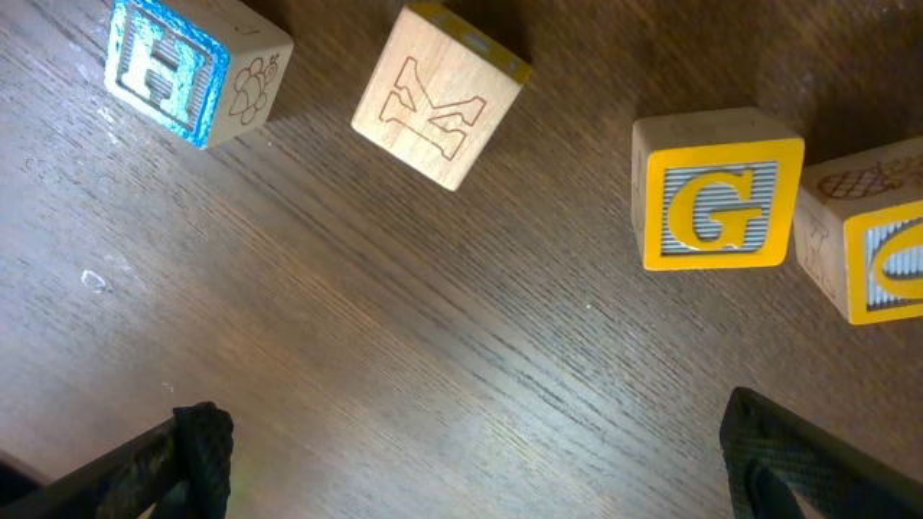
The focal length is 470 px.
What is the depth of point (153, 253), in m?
0.187
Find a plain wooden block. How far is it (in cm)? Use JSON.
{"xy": [860, 196], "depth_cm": 10.4}
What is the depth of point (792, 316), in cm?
14.5
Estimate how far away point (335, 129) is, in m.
0.146
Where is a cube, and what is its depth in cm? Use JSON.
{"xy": [716, 163], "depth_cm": 10.1}
